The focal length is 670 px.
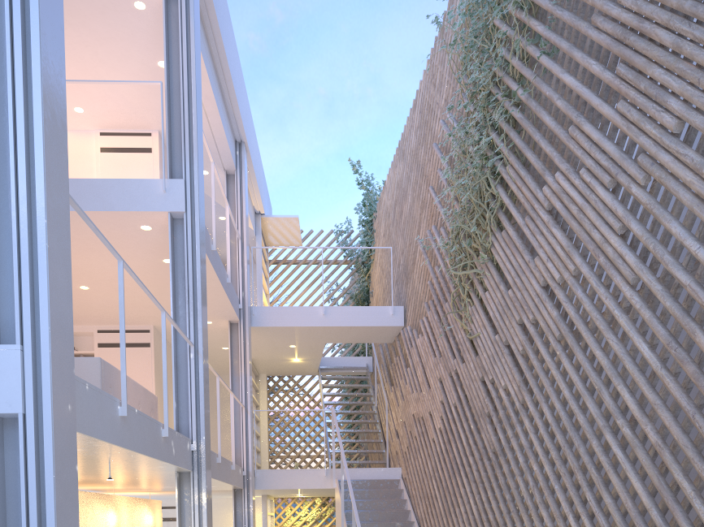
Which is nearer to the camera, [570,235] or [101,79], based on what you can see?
[570,235]

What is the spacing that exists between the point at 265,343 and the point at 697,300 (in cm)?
474

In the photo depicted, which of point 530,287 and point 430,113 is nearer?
point 530,287

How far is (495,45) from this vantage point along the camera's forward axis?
154 inches

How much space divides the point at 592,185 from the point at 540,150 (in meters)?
0.76

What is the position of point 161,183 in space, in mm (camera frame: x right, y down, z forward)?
(-970, -367, 3887)

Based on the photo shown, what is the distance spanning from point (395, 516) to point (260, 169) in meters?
3.63

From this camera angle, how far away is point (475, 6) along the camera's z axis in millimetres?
4334

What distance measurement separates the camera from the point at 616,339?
2232 millimetres

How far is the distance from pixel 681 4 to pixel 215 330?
14.3ft

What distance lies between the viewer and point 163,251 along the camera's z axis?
431 cm

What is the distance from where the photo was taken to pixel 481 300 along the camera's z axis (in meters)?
3.84

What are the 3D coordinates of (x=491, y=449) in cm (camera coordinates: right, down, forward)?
(70, 87, 328)

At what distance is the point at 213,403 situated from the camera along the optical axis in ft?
23.8

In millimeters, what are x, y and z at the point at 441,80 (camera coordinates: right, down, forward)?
(590, -1089, 5134)

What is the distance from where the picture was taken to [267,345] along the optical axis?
6.28 metres

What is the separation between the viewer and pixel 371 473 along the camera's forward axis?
5.32 metres

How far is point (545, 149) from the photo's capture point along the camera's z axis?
3019mm

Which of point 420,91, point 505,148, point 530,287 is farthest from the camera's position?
point 420,91

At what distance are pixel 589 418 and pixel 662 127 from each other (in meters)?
0.92

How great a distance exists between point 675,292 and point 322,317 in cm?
393

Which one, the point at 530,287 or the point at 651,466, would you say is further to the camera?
the point at 530,287

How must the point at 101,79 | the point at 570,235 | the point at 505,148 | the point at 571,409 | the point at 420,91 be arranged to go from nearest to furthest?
the point at 571,409
the point at 570,235
the point at 505,148
the point at 101,79
the point at 420,91
